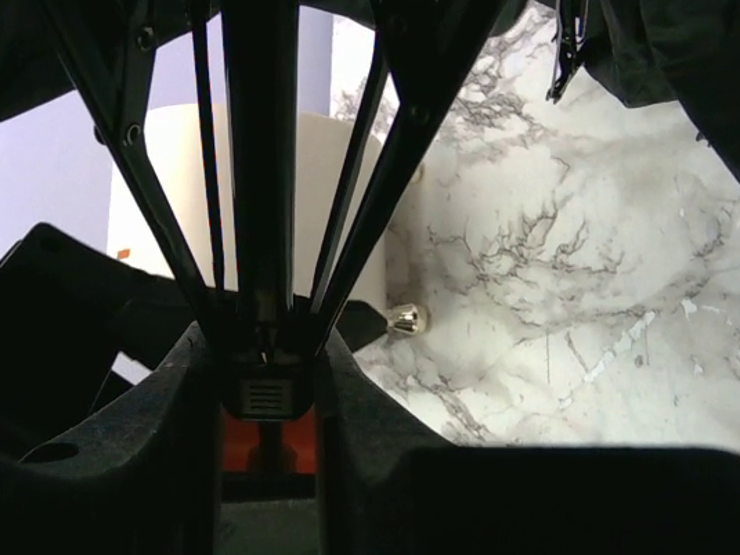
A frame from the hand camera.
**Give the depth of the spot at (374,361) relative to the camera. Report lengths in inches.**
23.3 inches

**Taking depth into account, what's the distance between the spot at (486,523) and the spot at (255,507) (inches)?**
4.5 inches

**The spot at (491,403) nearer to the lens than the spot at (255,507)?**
No

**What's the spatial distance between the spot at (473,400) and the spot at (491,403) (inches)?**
0.8 inches

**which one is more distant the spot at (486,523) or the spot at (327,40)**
The spot at (327,40)

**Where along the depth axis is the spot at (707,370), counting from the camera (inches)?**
11.2 inches

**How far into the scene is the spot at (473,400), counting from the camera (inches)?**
17.3 inches

